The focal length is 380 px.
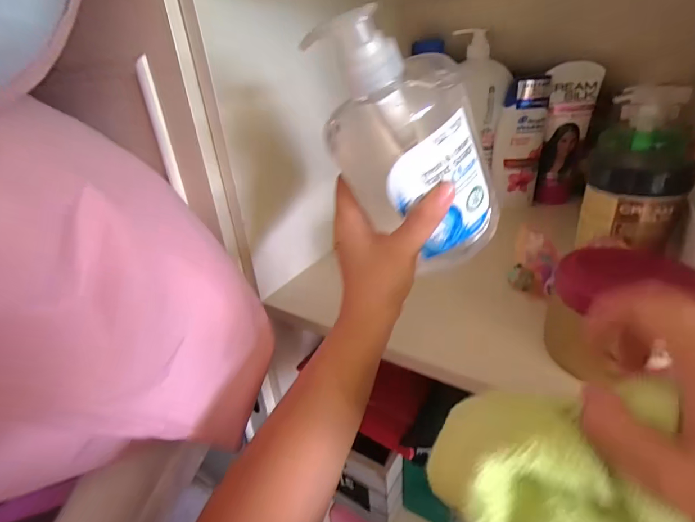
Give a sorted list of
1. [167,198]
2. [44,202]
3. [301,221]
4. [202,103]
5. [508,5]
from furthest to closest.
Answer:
[508,5]
[301,221]
[202,103]
[167,198]
[44,202]

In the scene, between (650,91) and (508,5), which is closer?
(650,91)

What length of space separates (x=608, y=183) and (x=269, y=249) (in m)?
0.381

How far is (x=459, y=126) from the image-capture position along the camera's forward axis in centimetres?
23.6

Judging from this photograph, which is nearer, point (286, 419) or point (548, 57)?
point (286, 419)

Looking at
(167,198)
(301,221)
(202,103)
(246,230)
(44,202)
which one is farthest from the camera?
(301,221)

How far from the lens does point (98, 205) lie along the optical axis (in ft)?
0.758

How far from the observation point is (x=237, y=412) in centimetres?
32.6

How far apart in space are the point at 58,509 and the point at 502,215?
2.252 feet

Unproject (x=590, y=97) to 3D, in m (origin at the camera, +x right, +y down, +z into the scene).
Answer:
(0.386, -0.260, 0.597)

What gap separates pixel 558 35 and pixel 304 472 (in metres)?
0.804

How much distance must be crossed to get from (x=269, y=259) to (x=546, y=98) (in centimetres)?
48.9

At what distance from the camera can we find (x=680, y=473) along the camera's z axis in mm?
136

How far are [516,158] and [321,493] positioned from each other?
22.41 inches

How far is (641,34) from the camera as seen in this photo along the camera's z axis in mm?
623

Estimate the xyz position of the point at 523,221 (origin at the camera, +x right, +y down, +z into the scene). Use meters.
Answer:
(0.313, -0.071, 0.668)

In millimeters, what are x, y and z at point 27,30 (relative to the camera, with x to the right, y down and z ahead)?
(-189, -136, 221)

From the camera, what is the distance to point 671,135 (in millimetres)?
474

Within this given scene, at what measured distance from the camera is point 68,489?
0.324 m

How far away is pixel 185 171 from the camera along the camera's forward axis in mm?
414

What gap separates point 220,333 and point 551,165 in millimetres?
608

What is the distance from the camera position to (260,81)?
381 mm

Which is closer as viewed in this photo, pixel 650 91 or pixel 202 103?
pixel 202 103
